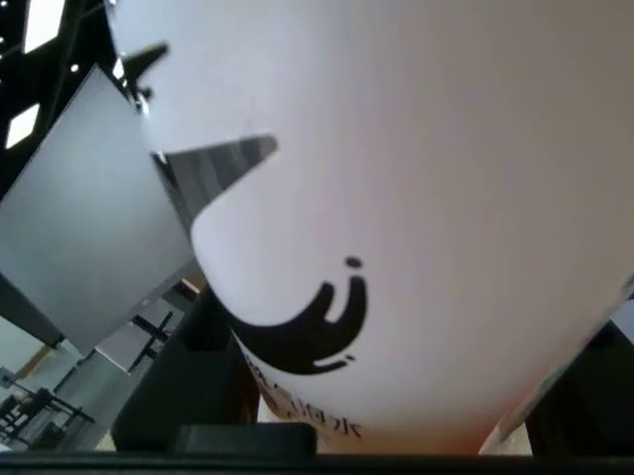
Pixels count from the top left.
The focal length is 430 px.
<question>Depth to point (188, 445), please. Report lengths in cm.</question>
<answer>6.5</answer>
<question>Depth to point (210, 321), please. Report lengths in cm.</question>
<answer>9.1</answer>
<question>Answer this for the image: point (105, 308) closer to the camera than point (317, 368)?</question>
<answer>no</answer>
<question>Give me the range from the camera to point (144, 408). Report lengths in cm.</question>
<answer>7.4</answer>
<question>Tell me the distance from the camera to point (60, 310). Report lengths in cm.</question>
<answer>84.9</answer>
